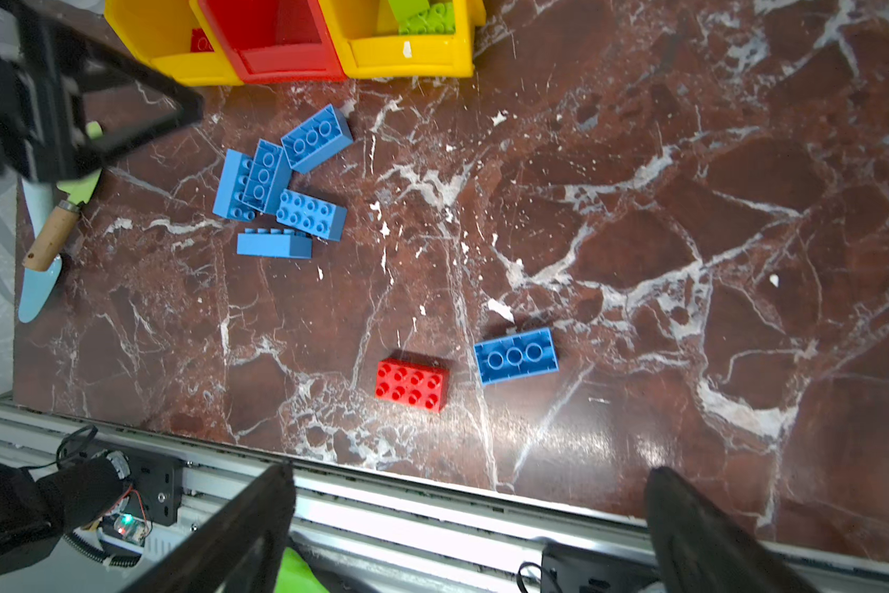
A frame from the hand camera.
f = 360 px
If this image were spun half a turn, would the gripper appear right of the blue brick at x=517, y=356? yes
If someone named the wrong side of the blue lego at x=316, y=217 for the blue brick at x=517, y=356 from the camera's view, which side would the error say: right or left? left
